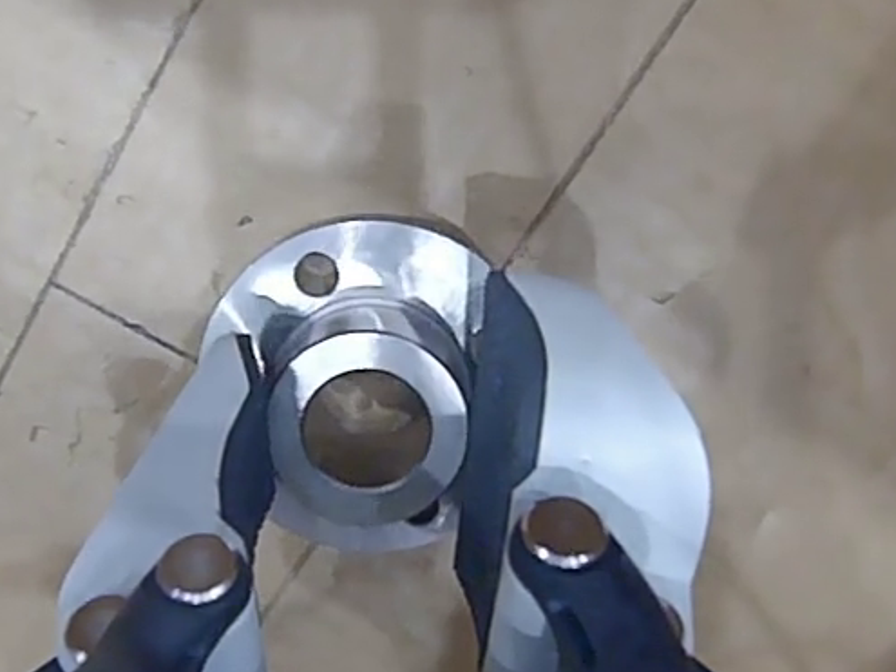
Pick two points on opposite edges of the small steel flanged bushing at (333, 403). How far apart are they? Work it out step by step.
Actual span ≈ 4.9 cm
Opposite edges: (313, 539), (363, 214)
Span in the image = √((363 − 313)² + (539 − 214)²) = 329 px
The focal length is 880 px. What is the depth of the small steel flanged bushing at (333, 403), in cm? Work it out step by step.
Distance from the camera = focal length × actual span ÷ span in the image = 880 × 4.9 ÷ 329 = 13.1 cm
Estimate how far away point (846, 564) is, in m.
0.16
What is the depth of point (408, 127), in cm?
13.9
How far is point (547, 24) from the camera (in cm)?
13.5
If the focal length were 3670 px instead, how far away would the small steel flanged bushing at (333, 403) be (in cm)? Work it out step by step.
Distance from the camera = focal length × actual span ÷ span in the image = 3670 × 4.9 ÷ 329 = 54.7 cm
